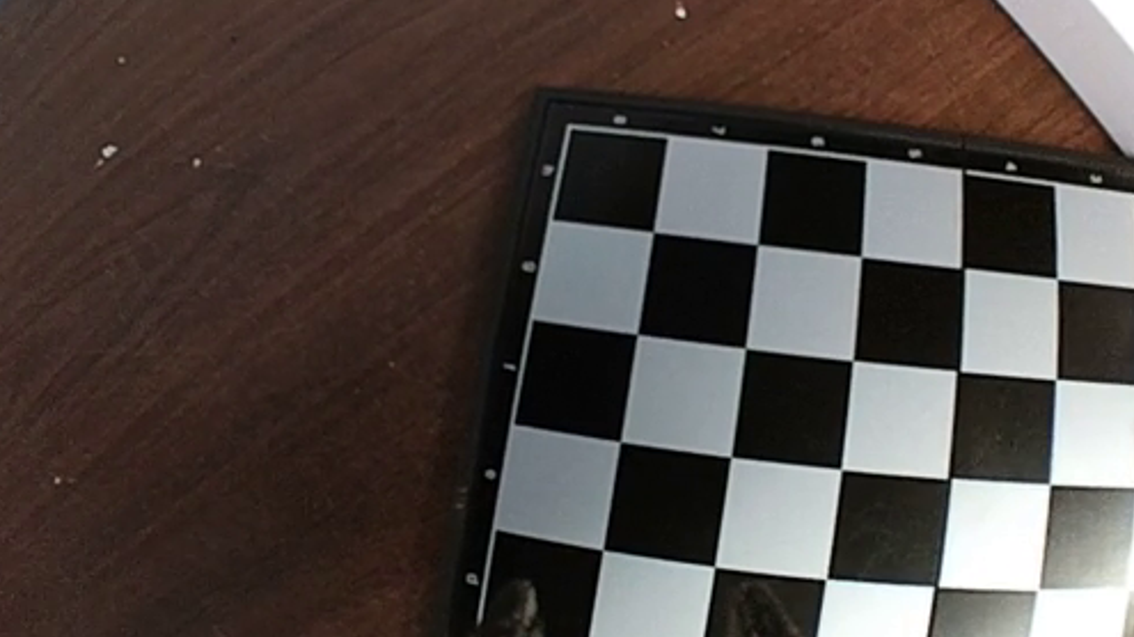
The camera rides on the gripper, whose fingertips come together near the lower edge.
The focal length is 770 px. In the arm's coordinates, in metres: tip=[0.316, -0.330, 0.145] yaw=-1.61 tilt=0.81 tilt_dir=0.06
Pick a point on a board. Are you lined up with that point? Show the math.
Board: at (853, 367)
Spot straight below the gripper: (677, 564)
Offset right in the image ~ 0.051 m
Offset up in the image ~ 0.054 m
Image right, in the arm's axes = (cos(yaw), sin(yaw)) = (cos(-1.61), sin(-1.61)) = (-0.039, -0.999)
Image up, in the arm's axes = (-sin(yaw), cos(yaw)) = (0.999, -0.039)
Move = offset right * image right + offset up * image up = 0.051 * (-0.039, -0.999) + 0.054 * (0.999, -0.039) = (0.052, -0.053) m
Target = tip + move = (0.316, -0.330) + (0.052, -0.053) = (0.368, -0.383) m
Length of the move = sqrt(0.052**2 + (-0.053)**2) = 0.074 m
Lined up (within 0.02 m)? 0.074 >= 0.02, so no
